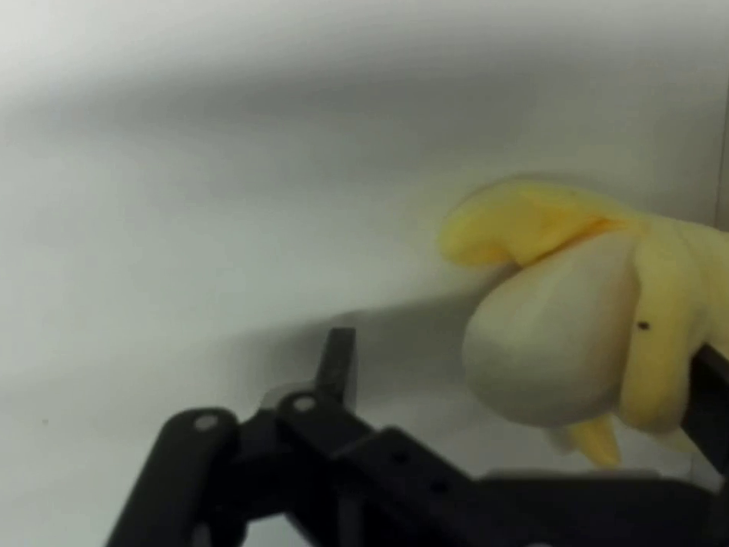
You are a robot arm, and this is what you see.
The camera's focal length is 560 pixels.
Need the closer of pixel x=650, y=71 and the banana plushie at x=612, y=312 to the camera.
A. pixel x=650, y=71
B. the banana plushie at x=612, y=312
B
